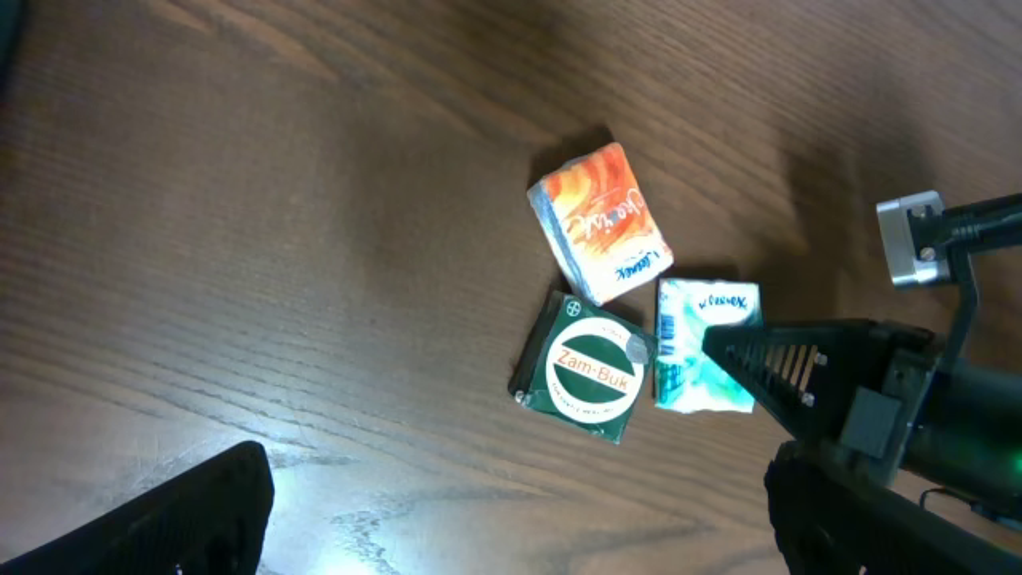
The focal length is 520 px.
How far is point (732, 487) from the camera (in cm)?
32.7
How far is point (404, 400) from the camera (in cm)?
27.2
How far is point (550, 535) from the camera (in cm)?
29.4
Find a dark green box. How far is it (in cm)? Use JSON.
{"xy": [586, 356], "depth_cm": 27.3}
